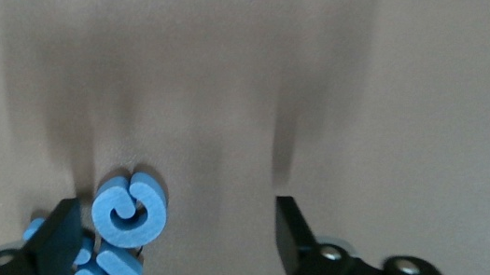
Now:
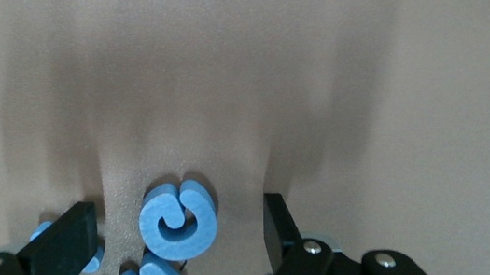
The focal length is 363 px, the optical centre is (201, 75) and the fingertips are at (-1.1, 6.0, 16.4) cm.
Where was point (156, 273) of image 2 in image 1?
[112, 260]
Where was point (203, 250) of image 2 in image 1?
[155, 237]
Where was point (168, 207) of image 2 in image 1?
[119, 199]
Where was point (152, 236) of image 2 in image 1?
[105, 226]
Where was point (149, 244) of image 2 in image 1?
[103, 234]
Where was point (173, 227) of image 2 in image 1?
[124, 218]
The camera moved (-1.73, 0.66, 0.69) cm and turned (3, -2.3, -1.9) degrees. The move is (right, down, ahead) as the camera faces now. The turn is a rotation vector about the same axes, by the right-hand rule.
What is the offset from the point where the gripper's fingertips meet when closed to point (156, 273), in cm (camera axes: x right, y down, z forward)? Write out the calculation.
Match in image 1: (112, 260)
Lens distortion: small
With the camera's turn undone = (112, 260) rotated by (-3, 2.3, 1.9) degrees = (119, 280)
Parallax in x = 119 - 156 = -37 px
Pixels from centre = 119 - 201 = -82 px
Depth = (focal length * move right - pixels from centre * move ahead) / parallax = (363 * (-1.73) - (-82) * 0.69) / (-37) = (-627.99 - (-56.58)) / (-37) = -571.41 / (-37) = 15.4 cm
Right of the camera = (x - centre x) * depth / focal length = (156 - 201) * 15.4 / 363 = -1.9 cm
Down from the camera = (y - centre y) * depth / focal length = (273 - 75) * 15.4 / 363 = 8.4 cm
From the fingertips = (right, down, depth) - fingertips = (-1.9, 8.4, 15.4) - (-1.1, 6.0, 16.4) = (-0.8, 2.4, -1.0) cm
Between the fingers? no
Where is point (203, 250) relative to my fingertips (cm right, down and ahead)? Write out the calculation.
Match in image 1: (155, 237)
Lens distortion: small
With the camera's turn undone = (155, 237) rotated by (-3, 2.3, 1.9) degrees = (163, 258)
Parallax in x = 163 - 203 = -40 px
Pixels from centre = 163 - 201 = -38 px
Depth = (focal length * move right - pixels from centre * move ahead) / parallax = (363 * (-1.73) - (-38) * 0.69) / (-40) = (-627.99 - (-26.22)) / (-40) = -601.77 / (-40) = 15.0 cm
Right of the camera = (x - centre x) * depth / focal length = (203 - 201) * 15.0 / 363 = 0.1 cm
Down from the camera = (y - centre y) * depth / focal length = (250 - 75) * 15.0 / 363 = 7.2 cm
From the fingertips = (right, down, depth) - fingertips = (0.1, 7.2, 15.0) - (-1.1, 6.0, 16.4) = (1.2, 1.2, -1.4) cm
Between the fingers? maybe
